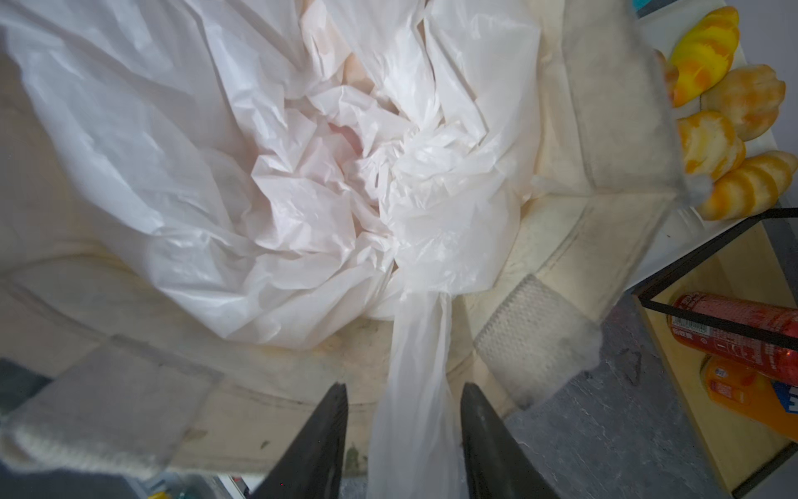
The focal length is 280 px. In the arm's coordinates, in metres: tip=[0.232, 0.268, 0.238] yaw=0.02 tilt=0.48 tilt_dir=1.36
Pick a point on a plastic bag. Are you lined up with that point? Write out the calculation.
Plastic bag: at (286, 148)
Spot straight below the gripper: (385, 333)
Error right in the image ≈ -0.048 m
Error up in the image ≈ 0.092 m
Image right, in the arm's axes = (cos(yaw), sin(yaw)) = (cos(0.02), sin(0.02)) = (1.000, 0.020)
Image up, in the arm's axes = (-sin(yaw), cos(yaw)) = (-0.020, 1.000)
Move = error right · image right + error up · image up = -0.048 · (1.000, 0.020) + 0.092 · (-0.020, 1.000) = (-0.050, 0.091) m
New position = tip + move = (0.232, 0.268) + (-0.050, 0.091) = (0.182, 0.359) m
Distance to move = √((-0.050)² + 0.091²) = 0.104 m
Lined up (within 0.02 m)? 0.104 ≥ 0.02, so no
